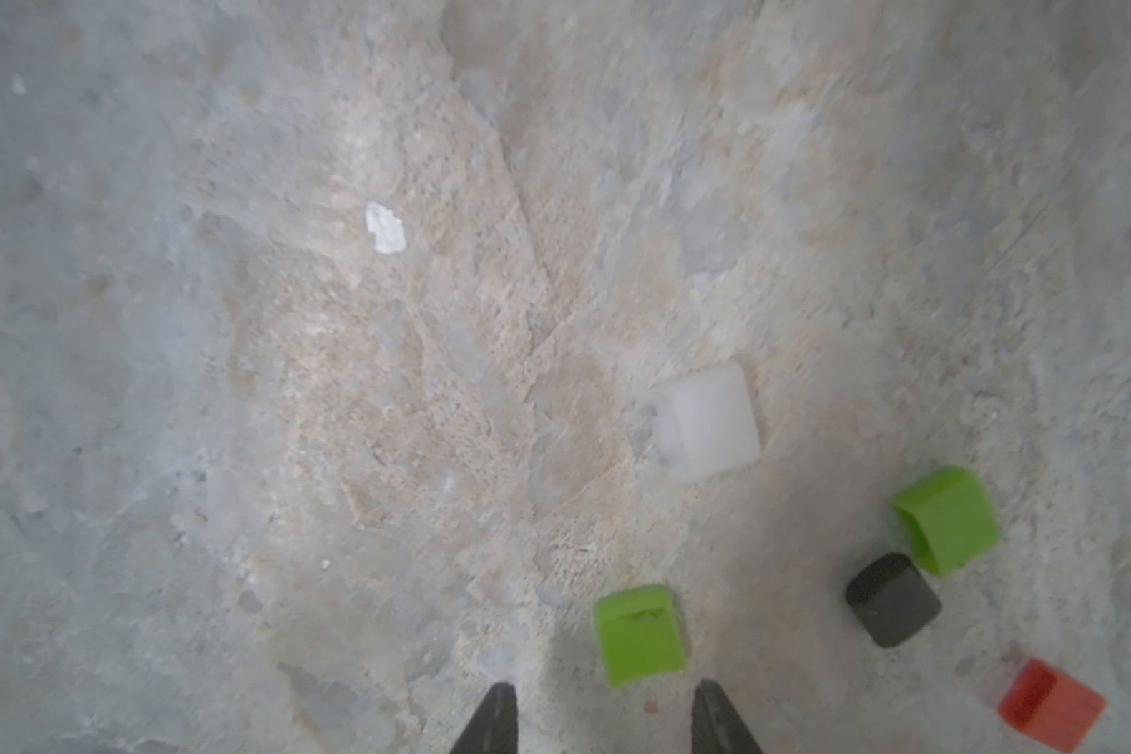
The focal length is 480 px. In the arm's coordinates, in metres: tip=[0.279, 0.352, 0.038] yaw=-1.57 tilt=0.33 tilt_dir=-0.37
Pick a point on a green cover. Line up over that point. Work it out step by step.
Green cover: at (637, 635)
Spot straight below the gripper: (597, 658)
Error right in the image ≈ 0.009 m
Error up in the image ≈ 0.005 m
Image right, in the arm's axes = (cos(yaw), sin(yaw)) = (cos(-1.57), sin(-1.57)) = (0.001, -1.000)
Image up, in the arm's axes = (-sin(yaw), cos(yaw)) = (1.000, 0.001)
Move = error right · image right + error up · image up = 0.009 · (0.001, -1.000) + 0.005 · (1.000, 0.001) = (0.005, -0.009) m
Target = tip + move = (0.279, 0.352) + (0.005, -0.009) = (0.284, 0.343) m
Length of the move = √(0.005² + (-0.009)²) = 0.010 m
Lined up before moving (within 0.02 m)? 0.010 < 0.02, so yes
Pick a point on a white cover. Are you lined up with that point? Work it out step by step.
White cover: at (709, 424)
Spot straight below the gripper: (597, 658)
Error right in the image ≈ 0.023 m
Error up in the image ≈ 0.050 m
Image right, in the arm's axes = (cos(yaw), sin(yaw)) = (cos(-1.57), sin(-1.57)) = (0.001, -1.000)
Image up, in the arm's axes = (-sin(yaw), cos(yaw)) = (1.000, 0.001)
Move = error right · image right + error up · image up = 0.023 · (0.001, -1.000) + 0.050 · (1.000, 0.001) = (0.050, -0.023) m
Target = tip + move = (0.279, 0.352) + (0.050, -0.023) = (0.329, 0.329) m
Length of the move = √(0.050² + (-0.023)²) = 0.055 m
Lined up (within 0.02 m)? 0.055 ≥ 0.02, so no
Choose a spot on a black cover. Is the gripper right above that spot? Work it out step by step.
Black cover: at (893, 600)
Spot straight below the gripper: (597, 658)
Error right in the image ≈ 0.069 m
Error up in the image ≈ 0.011 m
Image right, in the arm's axes = (cos(yaw), sin(yaw)) = (cos(-1.57), sin(-1.57)) = (0.001, -1.000)
Image up, in the arm's axes = (-sin(yaw), cos(yaw)) = (1.000, 0.001)
Move = error right · image right + error up · image up = 0.069 · (0.001, -1.000) + 0.011 · (1.000, 0.001) = (0.011, -0.069) m
Target = tip + move = (0.279, 0.352) + (0.011, -0.069) = (0.290, 0.283) m
Length of the move = √(0.011² + (-0.069)²) = 0.070 m
Lined up (within 0.02 m)? 0.070 ≥ 0.02, so no
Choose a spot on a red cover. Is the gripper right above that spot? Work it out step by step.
Red cover: at (1051, 704)
Spot straight below the gripper: (597, 658)
Error right in the image ≈ 0.114 m
Error up in the image ≈ -0.016 m
Image right, in the arm's axes = (cos(yaw), sin(yaw)) = (cos(-1.57), sin(-1.57)) = (0.001, -1.000)
Image up, in the arm's axes = (-sin(yaw), cos(yaw)) = (1.000, 0.001)
Move = error right · image right + error up · image up = 0.114 · (0.001, -1.000) + (-0.016) · (1.000, 0.001) = (-0.016, -0.114) m
Target = tip + move = (0.279, 0.352) + (-0.016, -0.114) = (0.263, 0.238) m
Length of the move = √((-0.016)² + (-0.114)²) = 0.115 m
Lined up (within 0.02 m)? 0.115 ≥ 0.02, so no
